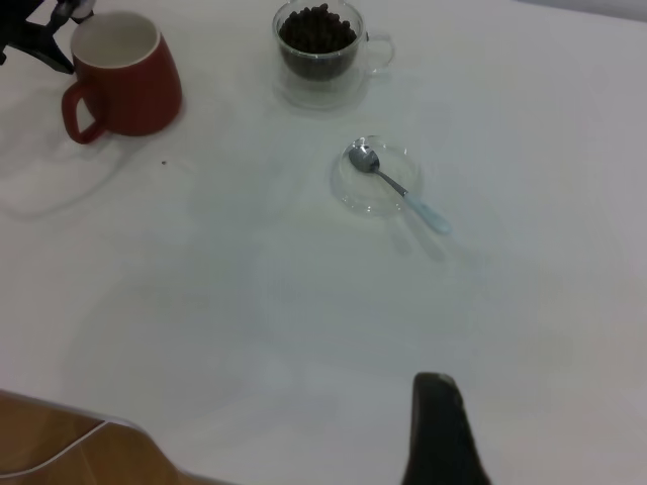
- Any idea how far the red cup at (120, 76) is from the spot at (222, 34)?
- 18.6 centimetres
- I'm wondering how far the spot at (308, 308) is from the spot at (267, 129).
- 20.1 centimetres
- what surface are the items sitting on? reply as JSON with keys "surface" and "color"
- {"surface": "table", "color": "white"}
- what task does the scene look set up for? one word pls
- Coffee
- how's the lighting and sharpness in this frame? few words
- Dim, flat lighting; slightly soft
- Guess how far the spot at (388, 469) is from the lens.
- 44.3 centimetres
